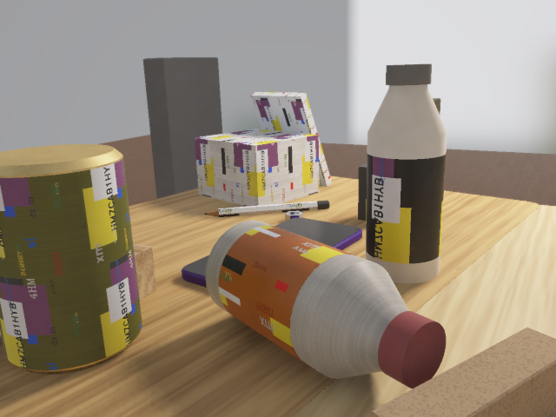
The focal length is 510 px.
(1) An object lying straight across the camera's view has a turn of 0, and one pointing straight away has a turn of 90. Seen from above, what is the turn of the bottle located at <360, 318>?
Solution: 52°
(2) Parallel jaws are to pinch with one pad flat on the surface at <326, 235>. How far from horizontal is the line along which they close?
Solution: 90°
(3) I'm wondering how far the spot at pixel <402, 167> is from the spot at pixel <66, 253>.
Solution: 211 mm
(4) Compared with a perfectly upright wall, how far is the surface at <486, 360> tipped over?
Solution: 90°
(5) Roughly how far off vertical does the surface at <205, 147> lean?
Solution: 0°
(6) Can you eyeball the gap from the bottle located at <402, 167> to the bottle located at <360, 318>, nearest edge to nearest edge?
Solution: 68 mm
